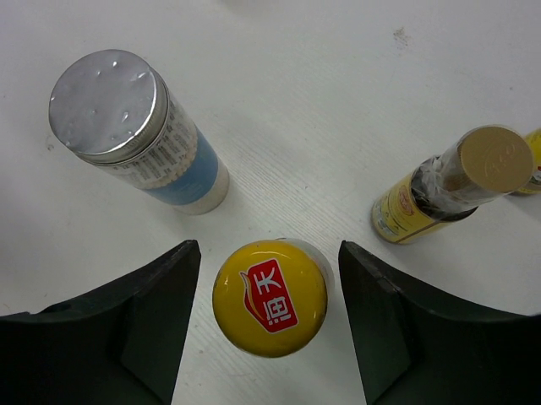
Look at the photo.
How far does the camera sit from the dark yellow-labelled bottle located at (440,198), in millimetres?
roughly 158 millimetres
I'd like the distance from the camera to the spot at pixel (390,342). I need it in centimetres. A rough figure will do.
roughly 8 centimetres
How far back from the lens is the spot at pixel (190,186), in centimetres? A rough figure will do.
roughly 23 centimetres
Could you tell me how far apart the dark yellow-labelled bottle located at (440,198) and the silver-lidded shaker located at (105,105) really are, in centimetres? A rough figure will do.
roughly 17 centimetres
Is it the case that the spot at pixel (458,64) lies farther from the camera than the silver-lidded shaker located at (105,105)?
yep
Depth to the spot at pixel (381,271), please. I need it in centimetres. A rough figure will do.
roughly 10 centimetres
